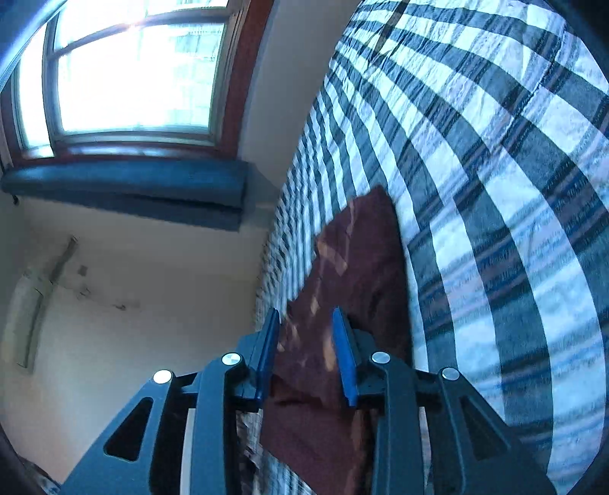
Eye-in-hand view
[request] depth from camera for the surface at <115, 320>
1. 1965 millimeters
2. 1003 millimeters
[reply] 2
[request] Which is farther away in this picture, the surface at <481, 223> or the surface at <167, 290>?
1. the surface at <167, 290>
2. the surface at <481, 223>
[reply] 1
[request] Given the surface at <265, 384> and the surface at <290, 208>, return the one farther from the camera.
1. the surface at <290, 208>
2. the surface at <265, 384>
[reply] 1
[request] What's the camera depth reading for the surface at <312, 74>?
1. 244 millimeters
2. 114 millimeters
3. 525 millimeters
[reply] 3
